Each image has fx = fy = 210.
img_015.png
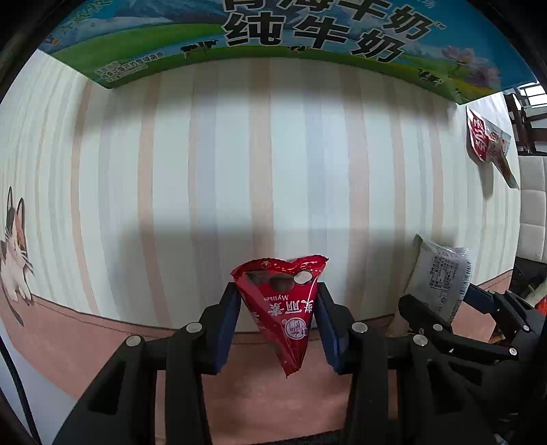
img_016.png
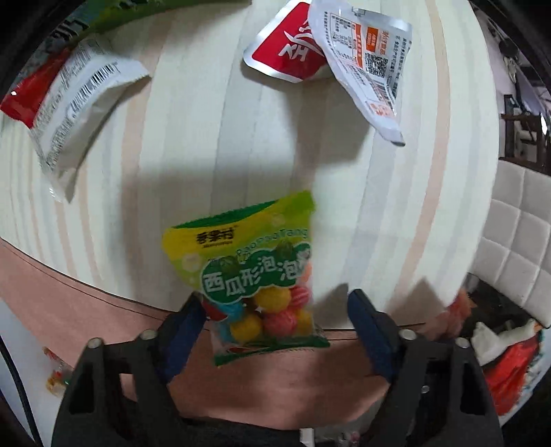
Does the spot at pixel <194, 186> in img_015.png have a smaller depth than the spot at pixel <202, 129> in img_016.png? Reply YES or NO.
NO
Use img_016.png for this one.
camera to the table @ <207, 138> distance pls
90 mm
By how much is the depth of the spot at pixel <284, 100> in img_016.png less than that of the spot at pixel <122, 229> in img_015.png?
27 mm
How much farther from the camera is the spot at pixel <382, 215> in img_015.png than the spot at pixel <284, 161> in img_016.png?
30 mm
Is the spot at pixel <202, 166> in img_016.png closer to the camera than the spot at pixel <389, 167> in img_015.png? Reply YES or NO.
YES
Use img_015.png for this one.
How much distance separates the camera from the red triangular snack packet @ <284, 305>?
95 mm
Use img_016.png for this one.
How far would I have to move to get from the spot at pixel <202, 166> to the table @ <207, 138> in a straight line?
14 mm
